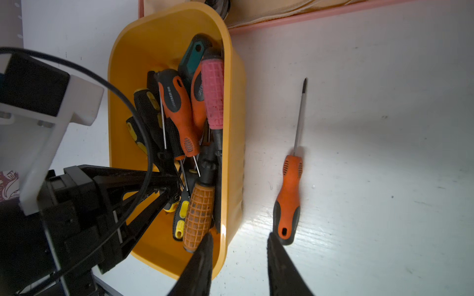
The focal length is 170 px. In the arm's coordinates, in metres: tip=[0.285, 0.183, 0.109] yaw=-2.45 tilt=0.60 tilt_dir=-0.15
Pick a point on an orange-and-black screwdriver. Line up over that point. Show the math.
Orange-and-black screwdriver: pixel (173, 94)
Going straight down, the gripper lands at: (275, 192)
Gap right in the picture: about -0.093 m
Gap up in the picture: about 0.099 m
Picture right, in the arm's axes = (cos(yaw), sin(yaw)) = (cos(-2.45), sin(-2.45)) = (-0.770, -0.638)
Picture up, in the arm's axes = (-sin(yaw), cos(yaw)) = (0.638, -0.770)
Move = gap right * picture right + gap up * picture up = -0.093 * (-0.770, -0.638) + 0.099 * (0.638, -0.770) = (0.135, -0.017) m
New position = tip + move = (0.285, 0.183) + (0.135, -0.017) = (0.420, 0.166) m
Distance to move = sqrt(0.135^2 + (-0.017)^2) = 0.136 m
Lined up to begin with (within 0.02 m)? 0.136 >= 0.02, so no
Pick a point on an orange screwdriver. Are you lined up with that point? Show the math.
Orange screwdriver: pixel (285, 209)
Going straight down, the gripper lands at: (275, 192)
Gap right in the picture: about 0.014 m
Gap up in the picture: about -0.006 m
Picture right, in the arm's axes = (cos(yaw), sin(yaw)) = (cos(-2.45), sin(-2.45)) = (-0.770, -0.638)
Picture up, in the arm's axes = (-sin(yaw), cos(yaw)) = (0.638, -0.770)
Move = gap right * picture right + gap up * picture up = 0.014 * (-0.770, -0.638) + (-0.006) * (0.638, -0.770) = (-0.015, -0.004) m
New position = tip + move = (0.285, 0.183) + (-0.015, -0.004) = (0.270, 0.179) m
Distance to move = sqrt((-0.015)^2 + (-0.004)^2) = 0.016 m
Lined up (within 0.02 m)? 0.016 < 0.02, so yes
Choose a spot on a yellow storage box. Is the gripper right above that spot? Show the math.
Yellow storage box: pixel (152, 43)
Going straight down, the gripper lands at: (275, 192)
Gap right in the picture: about -0.141 m
Gap up in the picture: about 0.164 m
Picture right, in the arm's axes = (cos(yaw), sin(yaw)) = (cos(-2.45), sin(-2.45)) = (-0.770, -0.638)
Picture up, in the arm's axes = (-sin(yaw), cos(yaw)) = (0.638, -0.770)
Move = gap right * picture right + gap up * picture up = -0.141 * (-0.770, -0.638) + 0.164 * (0.638, -0.770) = (0.213, -0.036) m
New position = tip + move = (0.285, 0.183) + (0.213, -0.036) = (0.498, 0.147) m
Distance to move = sqrt(0.213^2 + (-0.036)^2) = 0.216 m
Lined up (within 0.02 m)? 0.216 >= 0.02, so no
